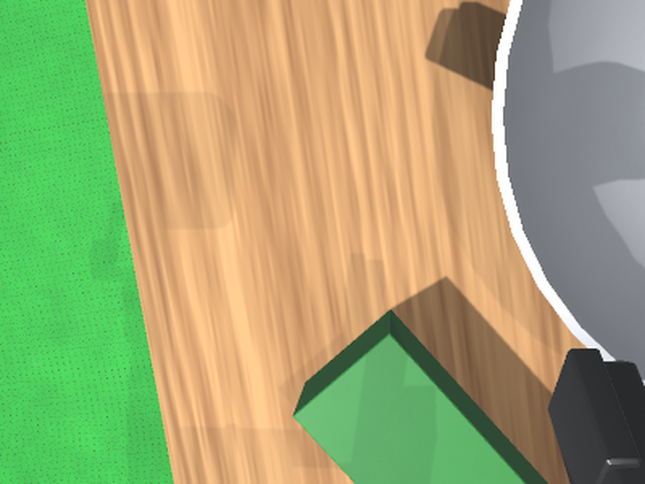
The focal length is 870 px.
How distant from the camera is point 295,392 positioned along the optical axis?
0.32m

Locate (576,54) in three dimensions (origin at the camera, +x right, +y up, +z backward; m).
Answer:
(0.081, 0.059, -0.284)

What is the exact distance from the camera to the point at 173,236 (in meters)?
0.32

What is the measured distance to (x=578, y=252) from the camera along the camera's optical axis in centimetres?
28.0

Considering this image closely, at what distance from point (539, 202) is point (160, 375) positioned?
153 millimetres

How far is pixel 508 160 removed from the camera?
252 mm

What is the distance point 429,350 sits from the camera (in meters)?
0.32

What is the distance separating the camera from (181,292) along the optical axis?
0.32 m

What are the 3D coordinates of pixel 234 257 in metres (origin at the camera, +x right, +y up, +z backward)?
(-0.032, -0.006, -0.319)

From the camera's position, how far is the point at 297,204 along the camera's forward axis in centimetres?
31.5

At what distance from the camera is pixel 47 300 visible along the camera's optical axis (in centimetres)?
123.2
